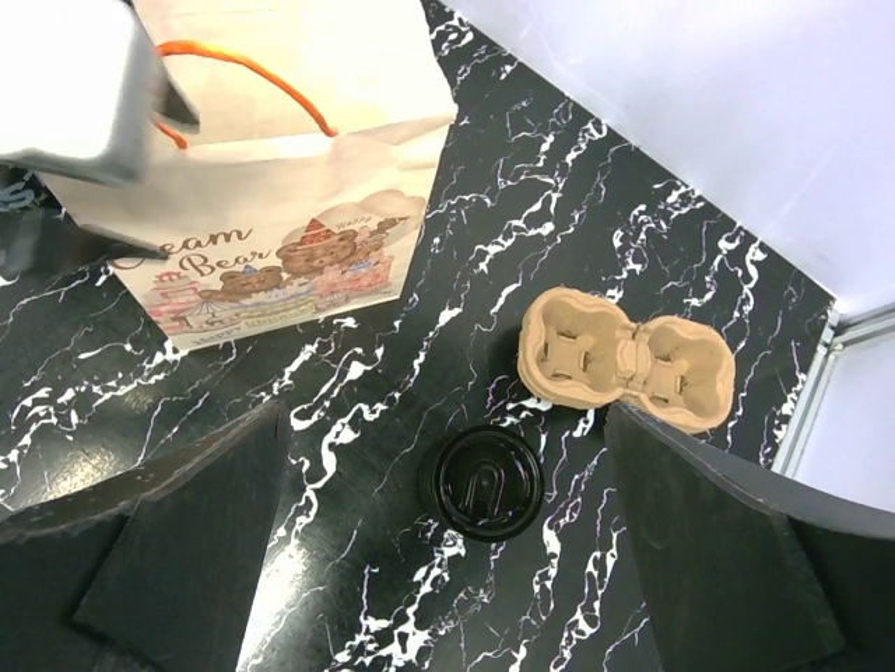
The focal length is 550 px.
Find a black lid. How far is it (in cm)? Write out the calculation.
Pixel: (490, 476)
Opposite edges: (448, 444), (528, 524)
Apparent span = sqrt((528 - 448)**2 + (524 - 444)**2) = 113 px
Physical span ~ 8.7 cm
Distance from the camera = focal length * physical span / apparent span = 550 * 8.7 / 113 = 42.3 cm
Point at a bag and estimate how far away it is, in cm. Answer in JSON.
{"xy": [284, 223], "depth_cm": 34.0}
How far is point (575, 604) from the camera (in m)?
0.504
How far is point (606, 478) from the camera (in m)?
0.548
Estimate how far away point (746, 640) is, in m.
0.080
